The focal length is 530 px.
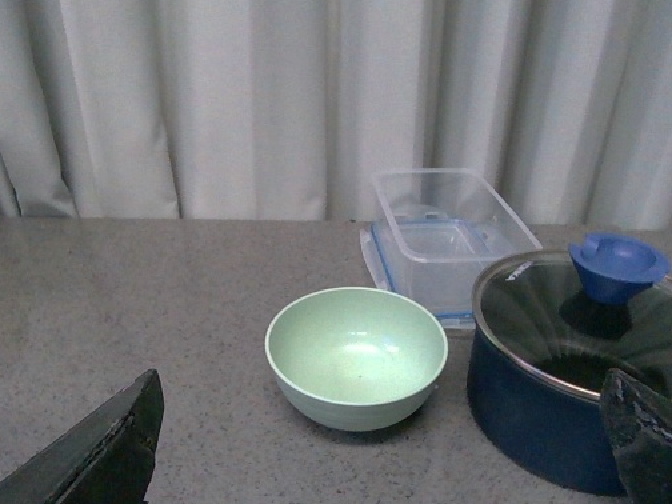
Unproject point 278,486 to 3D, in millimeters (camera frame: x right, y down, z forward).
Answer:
(-39, 159, 355)

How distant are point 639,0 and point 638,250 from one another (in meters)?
0.401

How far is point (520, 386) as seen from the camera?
0.338 meters

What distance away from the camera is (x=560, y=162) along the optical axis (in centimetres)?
67.7

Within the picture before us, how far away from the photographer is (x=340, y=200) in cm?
71.7

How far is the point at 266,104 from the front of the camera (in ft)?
2.053

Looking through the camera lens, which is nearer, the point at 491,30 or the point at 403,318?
the point at 403,318

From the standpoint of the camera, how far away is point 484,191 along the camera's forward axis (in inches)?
26.01

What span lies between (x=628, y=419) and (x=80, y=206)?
0.747 m

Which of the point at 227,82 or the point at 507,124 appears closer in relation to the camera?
the point at 227,82

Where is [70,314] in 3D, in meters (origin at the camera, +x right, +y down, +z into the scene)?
(-0.267, 0.062, 0.526)

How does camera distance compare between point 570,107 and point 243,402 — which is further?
point 570,107

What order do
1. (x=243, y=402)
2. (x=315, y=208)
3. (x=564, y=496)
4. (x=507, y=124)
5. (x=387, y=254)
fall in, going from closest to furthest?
(x=564, y=496) → (x=243, y=402) → (x=387, y=254) → (x=507, y=124) → (x=315, y=208)

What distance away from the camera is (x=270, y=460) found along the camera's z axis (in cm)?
37.3

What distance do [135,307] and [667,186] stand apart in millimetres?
660

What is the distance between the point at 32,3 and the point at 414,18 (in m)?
0.422

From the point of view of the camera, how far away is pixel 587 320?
14.54 inches

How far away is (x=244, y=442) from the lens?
38.8 cm

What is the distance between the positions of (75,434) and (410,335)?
379 millimetres

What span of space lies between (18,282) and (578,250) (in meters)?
0.560

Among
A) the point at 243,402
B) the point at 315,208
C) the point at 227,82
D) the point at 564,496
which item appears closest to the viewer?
the point at 564,496

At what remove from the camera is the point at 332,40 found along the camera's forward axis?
0.616 metres

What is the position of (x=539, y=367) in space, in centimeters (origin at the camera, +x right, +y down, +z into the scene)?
(12.5, 7.1, 32.6)
